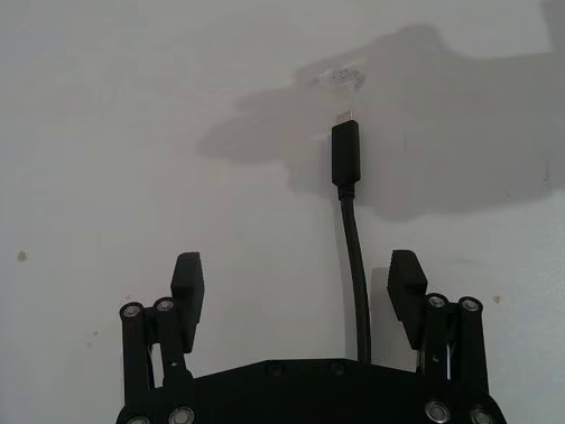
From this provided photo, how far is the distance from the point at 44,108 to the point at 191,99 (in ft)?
0.345

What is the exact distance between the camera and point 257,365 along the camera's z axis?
0.109m

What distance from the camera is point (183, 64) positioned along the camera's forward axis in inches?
10.22

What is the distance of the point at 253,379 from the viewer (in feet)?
0.345

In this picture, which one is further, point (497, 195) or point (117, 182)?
point (117, 182)

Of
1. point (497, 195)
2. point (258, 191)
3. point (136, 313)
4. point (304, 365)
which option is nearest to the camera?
point (304, 365)

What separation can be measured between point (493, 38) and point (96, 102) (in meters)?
0.223

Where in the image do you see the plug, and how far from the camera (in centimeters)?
(345, 151), 20.2 centimeters

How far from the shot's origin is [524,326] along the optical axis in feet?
0.543

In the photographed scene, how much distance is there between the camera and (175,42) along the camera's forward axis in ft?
0.882

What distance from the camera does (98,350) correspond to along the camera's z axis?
209 millimetres

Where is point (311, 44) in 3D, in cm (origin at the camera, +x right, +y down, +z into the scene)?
(1.5, -9.1, 23.9)

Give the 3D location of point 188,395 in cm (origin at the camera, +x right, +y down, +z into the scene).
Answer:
(-2.2, 4.3, 10.2)

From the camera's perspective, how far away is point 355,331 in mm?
181

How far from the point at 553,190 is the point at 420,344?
9.2cm

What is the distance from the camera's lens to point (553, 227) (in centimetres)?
17.5

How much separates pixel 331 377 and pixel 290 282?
3.59 inches

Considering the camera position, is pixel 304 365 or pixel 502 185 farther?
pixel 502 185

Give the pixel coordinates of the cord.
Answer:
(357, 270)
